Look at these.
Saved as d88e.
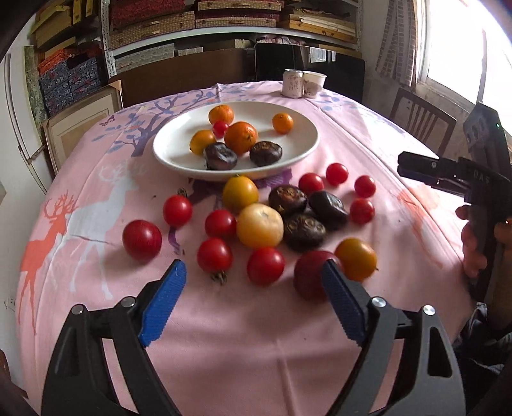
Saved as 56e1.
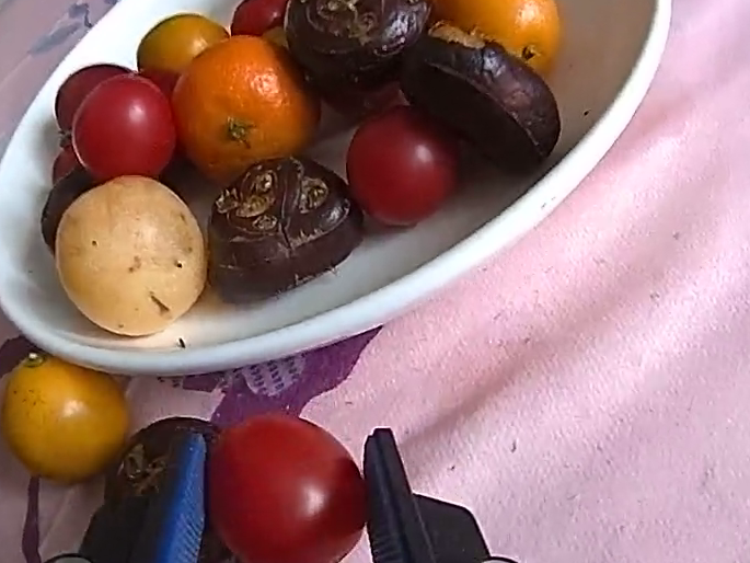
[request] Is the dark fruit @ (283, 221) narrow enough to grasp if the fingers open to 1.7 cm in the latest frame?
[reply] nope
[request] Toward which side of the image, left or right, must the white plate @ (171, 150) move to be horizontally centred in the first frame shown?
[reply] right
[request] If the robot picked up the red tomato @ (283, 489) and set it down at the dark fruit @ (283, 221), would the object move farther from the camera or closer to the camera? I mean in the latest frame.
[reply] farther
